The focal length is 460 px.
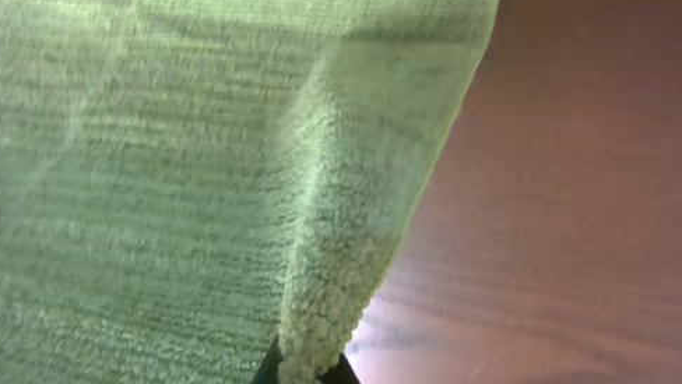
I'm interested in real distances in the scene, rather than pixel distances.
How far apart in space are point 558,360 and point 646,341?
0.04 m

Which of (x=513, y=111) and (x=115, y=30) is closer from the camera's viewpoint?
(x=513, y=111)

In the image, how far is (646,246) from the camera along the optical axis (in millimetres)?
190

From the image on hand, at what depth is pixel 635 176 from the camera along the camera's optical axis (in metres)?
0.18

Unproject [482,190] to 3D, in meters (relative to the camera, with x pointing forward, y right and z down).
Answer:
(0.196, 0.059, 0.000)

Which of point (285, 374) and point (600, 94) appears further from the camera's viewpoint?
point (600, 94)

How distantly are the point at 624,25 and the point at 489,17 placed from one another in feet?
0.15

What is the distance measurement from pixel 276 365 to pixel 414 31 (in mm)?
153

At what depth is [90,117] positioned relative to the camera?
21.3cm

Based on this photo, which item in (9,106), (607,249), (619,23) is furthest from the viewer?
(9,106)

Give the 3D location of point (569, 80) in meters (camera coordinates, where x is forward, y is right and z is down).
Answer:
(0.178, 0.085, -0.042)

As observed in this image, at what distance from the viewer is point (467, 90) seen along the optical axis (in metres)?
0.19

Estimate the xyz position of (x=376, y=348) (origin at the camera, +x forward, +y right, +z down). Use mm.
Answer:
(228, 17, 78)

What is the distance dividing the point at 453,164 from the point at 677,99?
0.261 feet

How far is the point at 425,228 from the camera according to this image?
8.09 inches

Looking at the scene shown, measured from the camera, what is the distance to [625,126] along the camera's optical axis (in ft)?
0.59

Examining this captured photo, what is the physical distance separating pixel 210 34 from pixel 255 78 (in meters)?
0.03

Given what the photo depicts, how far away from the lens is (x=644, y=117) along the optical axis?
17.8 cm

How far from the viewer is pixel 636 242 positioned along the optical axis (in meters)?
0.19

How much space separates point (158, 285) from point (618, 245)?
0.633 ft

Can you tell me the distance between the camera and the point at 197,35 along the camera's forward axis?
0.20 metres

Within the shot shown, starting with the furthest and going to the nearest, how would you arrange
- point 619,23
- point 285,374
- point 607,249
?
1. point 607,249
2. point 619,23
3. point 285,374

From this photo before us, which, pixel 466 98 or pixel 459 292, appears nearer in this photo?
pixel 466 98
